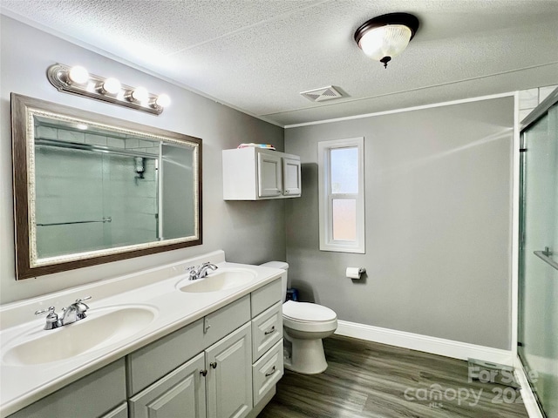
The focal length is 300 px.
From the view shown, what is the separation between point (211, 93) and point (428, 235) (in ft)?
7.28

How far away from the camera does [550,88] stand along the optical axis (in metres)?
2.20

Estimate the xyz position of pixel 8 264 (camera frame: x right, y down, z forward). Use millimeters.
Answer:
(-1160, 237, 1292)

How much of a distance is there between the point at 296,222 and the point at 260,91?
1.56m

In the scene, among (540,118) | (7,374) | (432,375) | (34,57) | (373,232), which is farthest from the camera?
(373,232)

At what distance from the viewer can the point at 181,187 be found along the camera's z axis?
84.1 inches

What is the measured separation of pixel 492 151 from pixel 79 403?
3.03 meters

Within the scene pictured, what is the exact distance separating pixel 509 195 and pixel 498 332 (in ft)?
3.71

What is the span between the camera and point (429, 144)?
106 inches

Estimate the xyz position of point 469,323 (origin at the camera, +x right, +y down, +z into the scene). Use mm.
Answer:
(1637, 985, 2592)

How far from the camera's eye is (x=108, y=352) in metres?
1.05

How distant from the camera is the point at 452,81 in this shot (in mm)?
2121

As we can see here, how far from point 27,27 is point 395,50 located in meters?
1.68

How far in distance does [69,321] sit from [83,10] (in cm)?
133

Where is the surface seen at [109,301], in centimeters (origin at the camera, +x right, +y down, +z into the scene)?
(-87, 48, 155)

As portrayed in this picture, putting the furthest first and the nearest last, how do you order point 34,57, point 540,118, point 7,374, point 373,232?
point 373,232, point 540,118, point 34,57, point 7,374

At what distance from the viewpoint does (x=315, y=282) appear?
10.8 ft

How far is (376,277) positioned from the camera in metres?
2.96

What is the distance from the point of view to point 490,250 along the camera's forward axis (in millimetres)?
2498

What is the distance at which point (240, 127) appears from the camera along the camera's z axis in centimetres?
273

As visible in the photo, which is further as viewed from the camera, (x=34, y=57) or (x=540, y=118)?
(x=540, y=118)

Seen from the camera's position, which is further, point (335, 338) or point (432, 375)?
point (335, 338)

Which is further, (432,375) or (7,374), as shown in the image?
(432,375)
